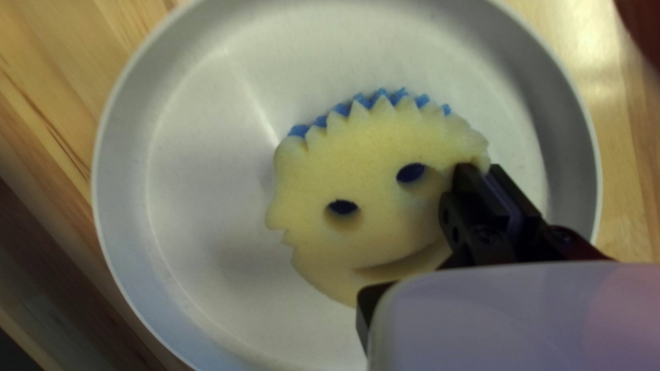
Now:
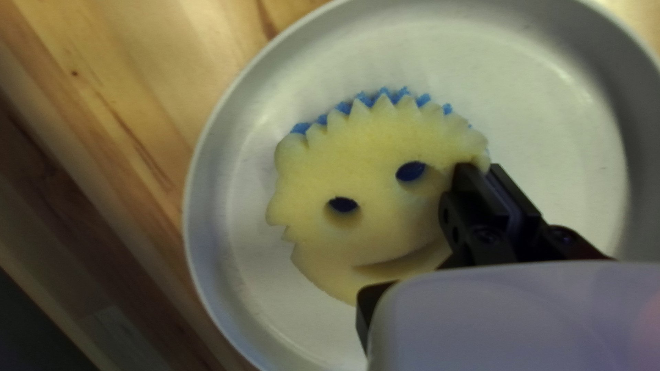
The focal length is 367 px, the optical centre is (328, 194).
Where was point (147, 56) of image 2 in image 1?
[54, 36]
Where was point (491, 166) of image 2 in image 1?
on the gripper
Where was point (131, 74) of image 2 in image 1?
[39, 55]
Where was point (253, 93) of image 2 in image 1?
[160, 79]
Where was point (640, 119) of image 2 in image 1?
[553, 119]
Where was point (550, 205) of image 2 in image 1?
hidden
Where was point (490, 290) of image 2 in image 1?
on the gripper
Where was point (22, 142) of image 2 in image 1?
out of view
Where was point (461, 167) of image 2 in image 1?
on the gripper
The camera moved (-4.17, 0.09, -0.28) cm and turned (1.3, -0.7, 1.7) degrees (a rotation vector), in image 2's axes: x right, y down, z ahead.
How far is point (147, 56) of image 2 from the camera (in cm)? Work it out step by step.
Match in image 1: (54, 36)
Lens distortion: small
With the camera's turn undone = (54, 36) rotated by (-1.3, 0.7, -1.7) degrees = (59, 55)
Disparity in x = 59 - 147 = -88 px
Pixels from centre = 59 - 328 = -269 px
Depth = (focal length × move right - pixels from centre × move ahead) / disparity = (367 × (-4.17) - (-269) × (-0.28)) / (-88) = (-1530.39 - 75.32) / (-88) = -1605.71 / (-88) = 18.2 cm
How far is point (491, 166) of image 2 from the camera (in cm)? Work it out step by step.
Match in image 1: it moves with the camera, so can't triangulate
Depth ≈ 14.5 cm
